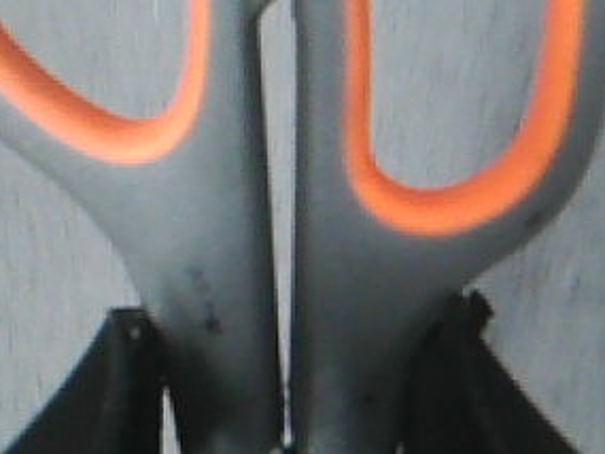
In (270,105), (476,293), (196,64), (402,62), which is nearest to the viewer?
(196,64)

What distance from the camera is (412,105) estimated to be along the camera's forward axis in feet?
1.127

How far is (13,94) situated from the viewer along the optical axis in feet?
0.331

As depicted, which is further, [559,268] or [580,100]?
[559,268]

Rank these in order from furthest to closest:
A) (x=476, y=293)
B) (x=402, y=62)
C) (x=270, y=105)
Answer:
(x=270, y=105) > (x=402, y=62) > (x=476, y=293)

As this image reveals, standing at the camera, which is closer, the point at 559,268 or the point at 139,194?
the point at 139,194

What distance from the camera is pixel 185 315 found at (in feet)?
0.350

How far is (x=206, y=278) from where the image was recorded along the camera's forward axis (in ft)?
0.344

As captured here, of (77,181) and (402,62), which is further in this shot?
(402,62)

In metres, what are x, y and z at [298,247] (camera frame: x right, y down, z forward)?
(0.000, 0.002, 0.106)

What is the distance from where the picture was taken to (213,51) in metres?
0.097

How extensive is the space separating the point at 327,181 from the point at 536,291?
0.227 meters

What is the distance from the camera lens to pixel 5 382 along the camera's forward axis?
1.451 feet

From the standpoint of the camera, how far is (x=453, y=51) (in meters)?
0.336

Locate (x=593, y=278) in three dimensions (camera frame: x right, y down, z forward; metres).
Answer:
(0.084, 0.015, 0.308)

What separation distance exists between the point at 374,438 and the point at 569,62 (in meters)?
0.044

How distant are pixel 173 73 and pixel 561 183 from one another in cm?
31.4

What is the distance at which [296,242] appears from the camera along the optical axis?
106 mm

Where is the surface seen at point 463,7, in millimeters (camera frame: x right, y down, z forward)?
(53, -71, 334)

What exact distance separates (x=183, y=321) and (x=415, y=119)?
0.804ft

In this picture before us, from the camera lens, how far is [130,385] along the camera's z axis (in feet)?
0.313

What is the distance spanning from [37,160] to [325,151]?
1.13 inches
